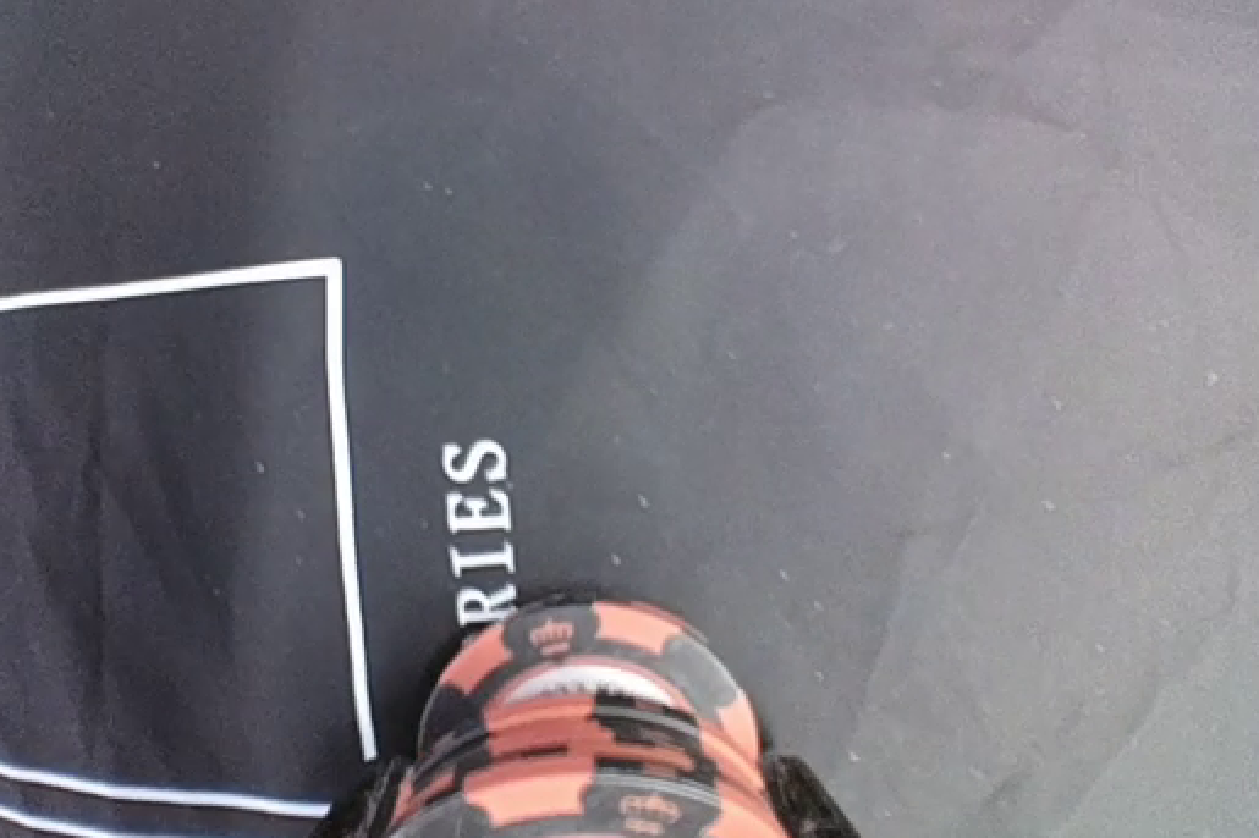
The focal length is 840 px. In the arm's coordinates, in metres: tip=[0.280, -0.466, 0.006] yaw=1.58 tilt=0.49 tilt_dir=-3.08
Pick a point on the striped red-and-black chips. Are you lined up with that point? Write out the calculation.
Striped red-and-black chips: at (583, 778)
Going straight down, the gripper lands at: (582, 797)
Offset right in the image ~ 0.001 m
Offset up in the image ~ 0.021 m
Image right, in the arm's axes = (cos(yaw), sin(yaw)) = (cos(1.58), sin(1.58)) = (-0.009, 1.000)
Image up, in the arm's axes = (-sin(yaw), cos(yaw)) = (-1.000, -0.009)
Move = offset right * image right + offset up * image up = 0.001 * (-0.009, 1.000) + 0.021 * (-1.000, -0.009) = (-0.021, 0.001) m
Goal = tip + move = (0.280, -0.466) + (-0.021, 0.001) = (0.259, -0.465) m
Distance to move = sqrt((-0.021)**2 + 0.001**2) = 0.021 m
Lined up (within 0.02 m)? 0.021 >= 0.02, so no
